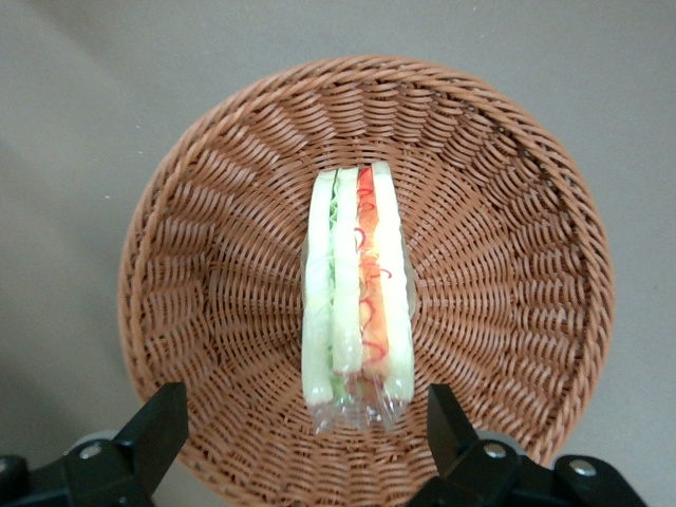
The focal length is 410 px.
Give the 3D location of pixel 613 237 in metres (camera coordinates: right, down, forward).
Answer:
(0.202, -0.016, 0.301)

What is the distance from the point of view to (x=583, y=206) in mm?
237

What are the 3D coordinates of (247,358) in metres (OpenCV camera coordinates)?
(-0.065, 0.069, 0.284)

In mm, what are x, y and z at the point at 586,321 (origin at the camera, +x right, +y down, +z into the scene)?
(148, 38, 246)

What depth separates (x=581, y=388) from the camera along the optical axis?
24.3cm

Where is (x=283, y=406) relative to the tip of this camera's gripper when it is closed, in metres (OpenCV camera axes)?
(-0.028, 0.051, 0.124)

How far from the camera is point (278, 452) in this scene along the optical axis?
0.910ft

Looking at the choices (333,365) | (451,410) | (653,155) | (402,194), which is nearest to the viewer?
(451,410)

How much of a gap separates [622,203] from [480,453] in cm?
27.6

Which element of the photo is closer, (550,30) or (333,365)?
(333,365)

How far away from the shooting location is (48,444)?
29.8 cm

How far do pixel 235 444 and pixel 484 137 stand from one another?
250 millimetres

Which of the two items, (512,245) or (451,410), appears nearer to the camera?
(451,410)

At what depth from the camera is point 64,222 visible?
0.28 meters

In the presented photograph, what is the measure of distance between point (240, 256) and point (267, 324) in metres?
0.05

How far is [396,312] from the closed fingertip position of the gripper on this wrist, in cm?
5.4

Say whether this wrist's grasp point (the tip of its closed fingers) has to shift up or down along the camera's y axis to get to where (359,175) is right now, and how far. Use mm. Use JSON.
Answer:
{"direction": "up", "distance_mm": 103}

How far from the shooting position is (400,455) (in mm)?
285

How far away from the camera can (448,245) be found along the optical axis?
0.919 ft

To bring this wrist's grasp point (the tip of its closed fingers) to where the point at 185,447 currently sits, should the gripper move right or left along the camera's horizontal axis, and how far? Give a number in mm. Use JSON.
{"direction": "left", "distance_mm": 82}

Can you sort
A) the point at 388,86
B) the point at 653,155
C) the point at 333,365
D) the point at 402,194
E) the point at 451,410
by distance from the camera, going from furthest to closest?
the point at 653,155
the point at 402,194
the point at 388,86
the point at 333,365
the point at 451,410

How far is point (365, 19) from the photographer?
28.0 centimetres

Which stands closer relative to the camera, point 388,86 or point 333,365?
point 333,365

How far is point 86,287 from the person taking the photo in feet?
0.95

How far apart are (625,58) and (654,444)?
290 mm

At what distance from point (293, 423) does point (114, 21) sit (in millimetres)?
301

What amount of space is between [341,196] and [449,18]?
156 mm
